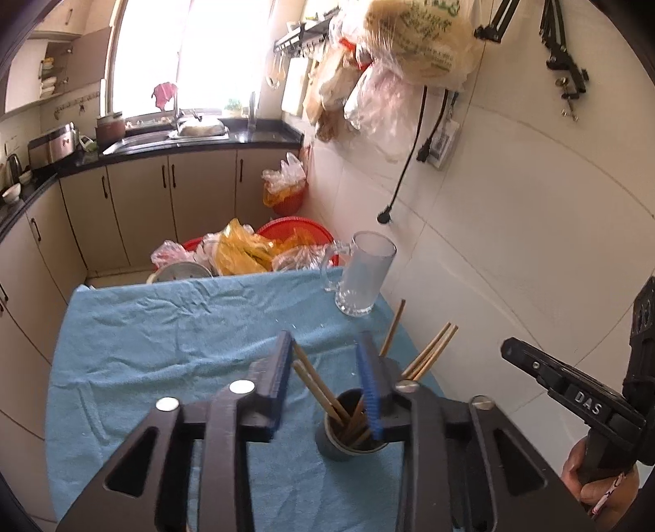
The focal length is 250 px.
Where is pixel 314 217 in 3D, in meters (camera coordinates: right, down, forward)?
(-0.059, -0.226, 1.163)

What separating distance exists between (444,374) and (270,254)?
63.7 cm

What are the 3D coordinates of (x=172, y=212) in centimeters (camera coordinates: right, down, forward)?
(-84.5, -29.9, 117.9)

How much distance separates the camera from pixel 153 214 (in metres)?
1.130

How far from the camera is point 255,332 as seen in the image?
411mm

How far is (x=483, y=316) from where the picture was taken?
0.425 meters

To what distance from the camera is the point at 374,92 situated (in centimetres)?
47.1

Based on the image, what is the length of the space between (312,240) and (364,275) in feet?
1.628

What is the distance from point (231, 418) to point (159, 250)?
848mm

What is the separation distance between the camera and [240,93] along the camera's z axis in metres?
1.354

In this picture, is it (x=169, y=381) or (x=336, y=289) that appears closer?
(x=169, y=381)

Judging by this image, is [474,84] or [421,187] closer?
[474,84]

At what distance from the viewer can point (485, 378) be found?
1.345ft

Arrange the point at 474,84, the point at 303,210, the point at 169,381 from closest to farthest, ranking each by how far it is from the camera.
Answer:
the point at 169,381 < the point at 474,84 < the point at 303,210

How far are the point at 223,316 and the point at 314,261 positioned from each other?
44.4 cm

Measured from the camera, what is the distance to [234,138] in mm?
1140

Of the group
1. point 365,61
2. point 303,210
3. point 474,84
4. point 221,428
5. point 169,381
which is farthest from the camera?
point 303,210

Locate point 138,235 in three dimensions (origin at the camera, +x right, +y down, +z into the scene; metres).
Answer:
(-1.090, -0.187, 1.154)

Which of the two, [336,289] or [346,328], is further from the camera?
[336,289]

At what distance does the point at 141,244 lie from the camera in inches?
47.13

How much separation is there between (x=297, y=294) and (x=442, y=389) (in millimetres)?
423

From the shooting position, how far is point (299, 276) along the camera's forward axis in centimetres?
54.3

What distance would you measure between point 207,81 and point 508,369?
6.622 feet
